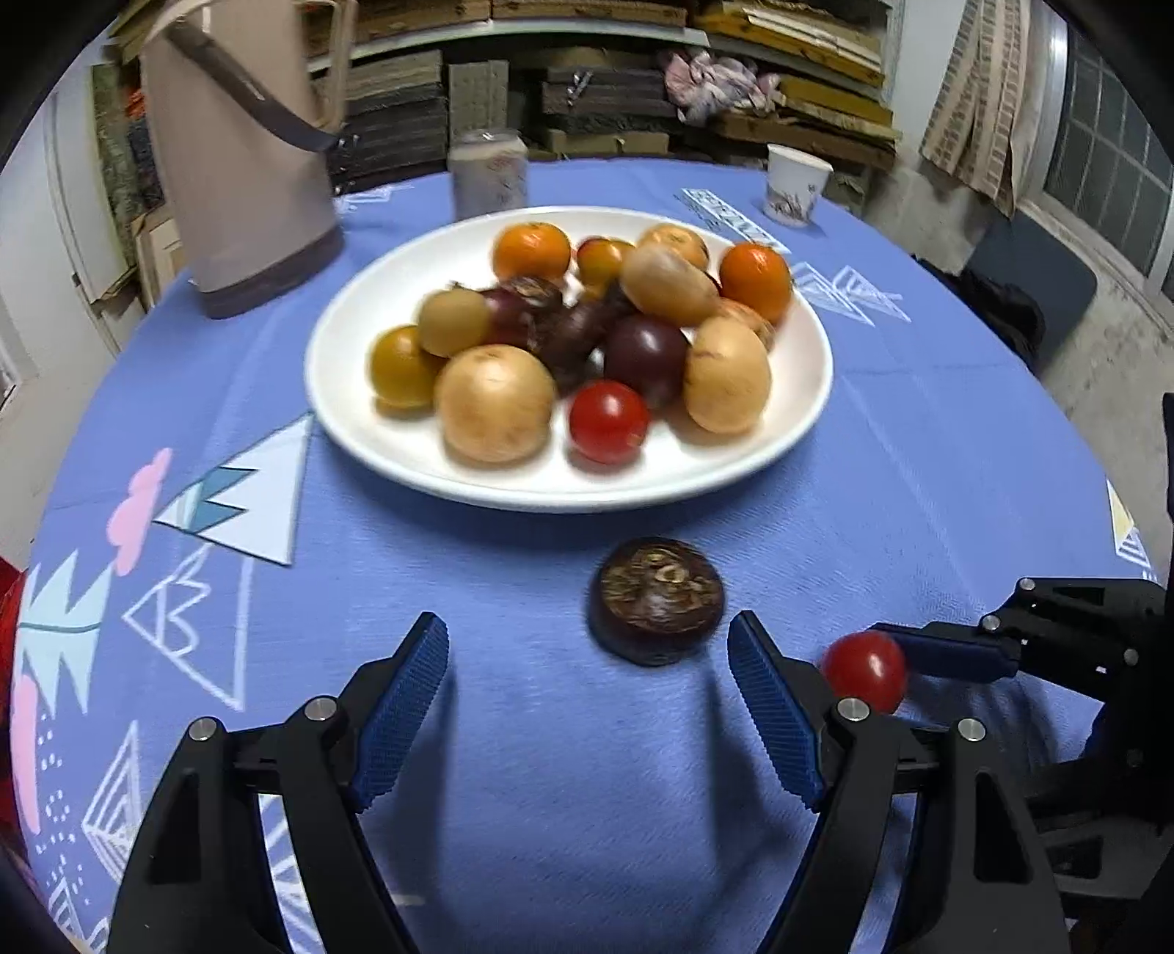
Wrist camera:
Q1. Does moving the white plate near column 438, row 256 to where the tomato near column 609, row 415 is mean moving it farther from the camera or closer to the camera?
A1. closer

Q2. For a robot that picked up the white plate near column 438, row 256, which way would it carry it to reach the paper cup, left or right in the frame?
A2. right

Q3. Going by the photo, to move the dark brown fruit near column 658, row 597 to where the white plate near column 438, row 256 is, would you go right or left?
A3. left

Q4. If the robot picked up the tomato near column 609, row 415, would it need to carry it left or right to reach the paper cup?
A4. right

Q5. For grasp planning: is the width of the tomato near column 609, row 415 less than 0.04 meters?
A5. yep

Q6. Is the dark brown fruit near column 658, row 597 wider than a width of 0.06 meters?
A6. nope

Q7. Which way in the image, up or down, should the robot move the tomato near column 609, row 415 to put it at the dark brown fruit near column 658, row 597?
A7. down

Q8. In the picture, does the path from the tomato near column 609, row 415 to the paper cup go down or up?
A8. up

